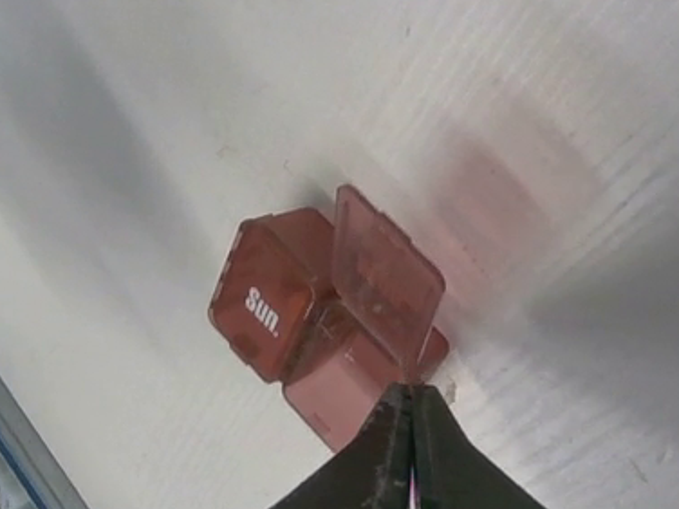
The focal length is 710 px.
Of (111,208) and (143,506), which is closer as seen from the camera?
(111,208)

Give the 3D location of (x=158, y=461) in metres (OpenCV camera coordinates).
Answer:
(-0.073, 0.084, 0.288)

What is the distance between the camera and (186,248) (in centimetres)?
23.3

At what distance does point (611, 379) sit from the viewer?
0.469 feet

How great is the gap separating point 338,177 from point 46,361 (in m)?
0.211

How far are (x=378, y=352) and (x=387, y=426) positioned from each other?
0.158 feet

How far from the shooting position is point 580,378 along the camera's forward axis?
0.148 m

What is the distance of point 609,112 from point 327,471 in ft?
0.278

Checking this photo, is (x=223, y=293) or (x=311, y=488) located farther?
(x=223, y=293)

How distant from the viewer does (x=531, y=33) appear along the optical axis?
5.38 inches

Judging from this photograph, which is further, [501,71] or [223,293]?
[223,293]

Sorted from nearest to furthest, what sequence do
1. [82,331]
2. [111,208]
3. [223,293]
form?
[223,293] → [111,208] → [82,331]

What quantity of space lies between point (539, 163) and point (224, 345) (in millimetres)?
130

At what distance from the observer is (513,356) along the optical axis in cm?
15.9

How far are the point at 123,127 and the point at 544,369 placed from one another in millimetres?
156

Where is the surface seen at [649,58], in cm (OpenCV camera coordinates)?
(5.5, -3.5, 12.3)

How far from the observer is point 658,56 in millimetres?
122

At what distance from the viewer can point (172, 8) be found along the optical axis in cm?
20.6

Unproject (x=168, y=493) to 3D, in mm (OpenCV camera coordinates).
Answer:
(-70, 99, 291)

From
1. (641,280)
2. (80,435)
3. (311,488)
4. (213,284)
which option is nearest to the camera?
(311,488)

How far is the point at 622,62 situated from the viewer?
0.126 metres

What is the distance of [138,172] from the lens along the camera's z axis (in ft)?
0.785

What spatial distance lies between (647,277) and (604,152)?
26mm
